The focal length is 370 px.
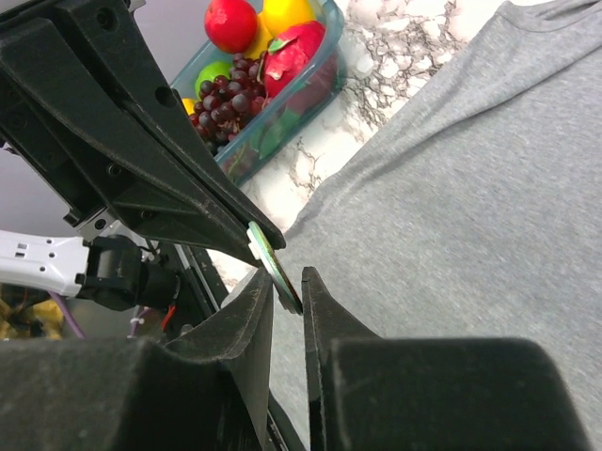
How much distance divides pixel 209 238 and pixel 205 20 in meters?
0.485

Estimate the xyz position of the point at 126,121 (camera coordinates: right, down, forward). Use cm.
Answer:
(-6.9, -4.1, 14.3)

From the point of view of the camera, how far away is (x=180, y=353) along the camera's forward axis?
0.227 feet

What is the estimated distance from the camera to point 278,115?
0.481m

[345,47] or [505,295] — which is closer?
[505,295]

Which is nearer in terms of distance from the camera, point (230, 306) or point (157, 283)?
point (230, 306)

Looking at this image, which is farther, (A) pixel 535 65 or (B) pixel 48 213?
(B) pixel 48 213

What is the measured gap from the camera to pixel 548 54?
1.157 feet

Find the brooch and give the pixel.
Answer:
(273, 263)

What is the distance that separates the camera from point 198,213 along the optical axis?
0.158 m

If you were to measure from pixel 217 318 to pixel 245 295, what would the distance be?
1.7 cm

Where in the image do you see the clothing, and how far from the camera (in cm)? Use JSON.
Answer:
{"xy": [470, 188], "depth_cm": 35.9}

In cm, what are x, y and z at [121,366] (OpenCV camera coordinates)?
(-1.6, 1.2, 3.3)

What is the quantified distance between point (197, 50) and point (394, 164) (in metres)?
0.447

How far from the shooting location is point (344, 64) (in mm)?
521

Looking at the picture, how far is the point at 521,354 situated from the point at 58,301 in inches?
20.78

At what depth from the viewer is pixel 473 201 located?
1.160 ft

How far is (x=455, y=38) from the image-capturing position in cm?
42.7

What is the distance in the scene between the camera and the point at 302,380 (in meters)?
0.393
